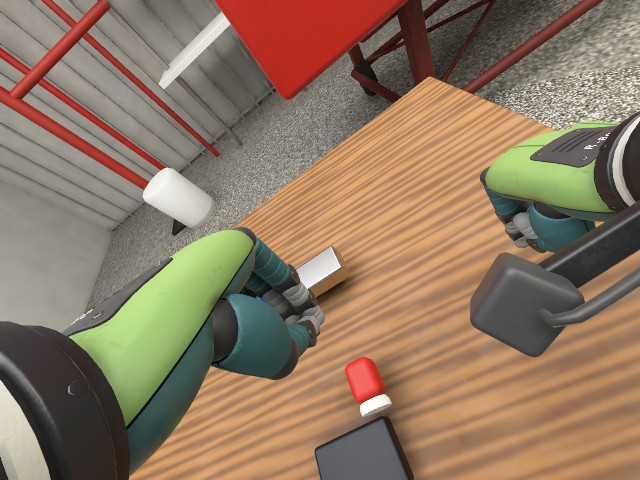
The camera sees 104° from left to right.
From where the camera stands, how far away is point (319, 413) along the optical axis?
342 mm

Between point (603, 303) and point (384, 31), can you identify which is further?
point (384, 31)

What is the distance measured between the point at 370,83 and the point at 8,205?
399.3 centimetres

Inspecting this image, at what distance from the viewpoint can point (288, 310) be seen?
187 mm

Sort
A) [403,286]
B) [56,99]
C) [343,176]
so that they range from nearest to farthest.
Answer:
[403,286] < [343,176] < [56,99]

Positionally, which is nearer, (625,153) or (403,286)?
(625,153)

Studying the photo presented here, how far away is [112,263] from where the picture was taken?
309.1 centimetres

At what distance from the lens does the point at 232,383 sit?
0.44 m

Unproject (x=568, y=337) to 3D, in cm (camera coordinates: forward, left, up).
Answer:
(25.6, -25.2, -9.9)

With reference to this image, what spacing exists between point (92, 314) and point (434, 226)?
1.310 feet

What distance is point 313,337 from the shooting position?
0.16 meters

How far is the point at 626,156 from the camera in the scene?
10.7cm

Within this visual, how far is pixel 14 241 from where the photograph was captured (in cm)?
264.0

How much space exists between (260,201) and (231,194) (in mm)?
485

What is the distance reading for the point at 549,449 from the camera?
0.23 meters

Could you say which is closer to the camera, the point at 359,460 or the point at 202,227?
the point at 359,460

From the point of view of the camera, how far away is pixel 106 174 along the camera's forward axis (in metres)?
3.15

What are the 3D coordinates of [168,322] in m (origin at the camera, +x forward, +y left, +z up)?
(0.073, 0.044, -0.024)

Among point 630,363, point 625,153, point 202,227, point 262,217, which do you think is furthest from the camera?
point 202,227

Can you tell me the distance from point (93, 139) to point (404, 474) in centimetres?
397.3

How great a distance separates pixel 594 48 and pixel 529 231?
68.20 inches

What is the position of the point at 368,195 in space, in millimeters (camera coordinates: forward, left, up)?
(489, -94, 86)

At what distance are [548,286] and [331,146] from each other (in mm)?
1965
